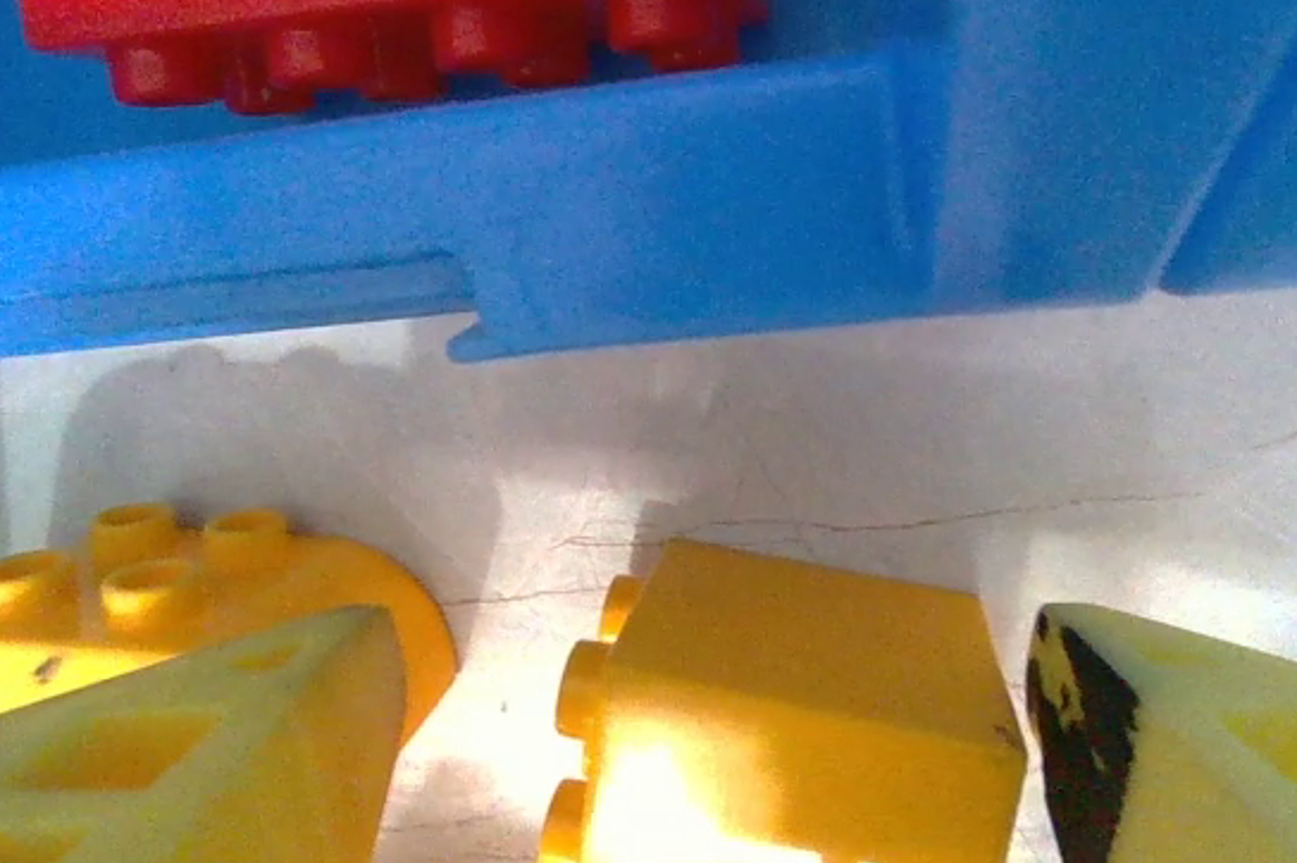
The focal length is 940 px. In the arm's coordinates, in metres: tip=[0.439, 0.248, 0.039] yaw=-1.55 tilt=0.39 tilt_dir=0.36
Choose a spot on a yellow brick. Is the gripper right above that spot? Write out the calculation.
Yellow brick: pixel (783, 692)
Where the gripper would land: (714, 654)
Gap right in the image ≈ 0.007 m
Gap up in the image ≈ -0.001 m
Image right, in the arm's axes = (cos(yaw), sin(yaw)) = (cos(-1.55), sin(-1.55)) = (0.021, -1.000)
Image up, in the arm's axes = (-sin(yaw), cos(yaw)) = (1.000, 0.021)
Move = gap right × image right + gap up × image up = 0.007 × (0.021, -1.000) + (-0.001) × (1.000, 0.021) = (-0.001, -0.007) m
New position = tip + move = (0.439, 0.248) + (-0.001, -0.007) = (0.438, 0.241) m
Distance to move = √((-0.001)² + (-0.007)²) = 0.007 m
Lined up (within 0.02 m)? 0.007 < 0.02, so yes
